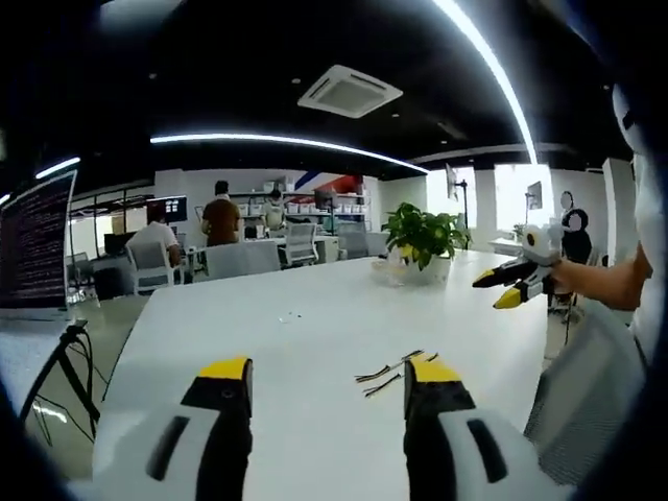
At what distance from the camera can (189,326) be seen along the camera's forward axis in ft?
1.676

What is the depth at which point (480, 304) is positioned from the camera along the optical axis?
594mm

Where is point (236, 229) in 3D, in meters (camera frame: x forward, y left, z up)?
(2.388, 1.102, 0.357)

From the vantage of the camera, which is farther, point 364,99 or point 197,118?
point 197,118

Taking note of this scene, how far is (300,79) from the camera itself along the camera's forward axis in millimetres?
2031

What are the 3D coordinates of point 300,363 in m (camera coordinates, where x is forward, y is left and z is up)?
(0.388, 0.059, -0.199)

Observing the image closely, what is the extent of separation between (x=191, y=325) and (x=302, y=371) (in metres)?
0.379

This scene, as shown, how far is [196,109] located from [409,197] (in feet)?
19.193

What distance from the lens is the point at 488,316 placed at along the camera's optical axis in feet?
1.633

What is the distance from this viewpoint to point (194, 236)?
15.035ft

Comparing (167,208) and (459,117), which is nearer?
(167,208)

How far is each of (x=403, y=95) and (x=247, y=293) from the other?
135.78 inches

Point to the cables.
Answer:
[385, 373]

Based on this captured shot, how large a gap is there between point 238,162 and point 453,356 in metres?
5.958

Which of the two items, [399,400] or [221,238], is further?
[221,238]

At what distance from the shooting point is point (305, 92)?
2.131 meters

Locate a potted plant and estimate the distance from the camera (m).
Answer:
[421, 241], 0.805 m

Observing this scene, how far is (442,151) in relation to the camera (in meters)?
4.716

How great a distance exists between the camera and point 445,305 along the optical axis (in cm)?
62.3
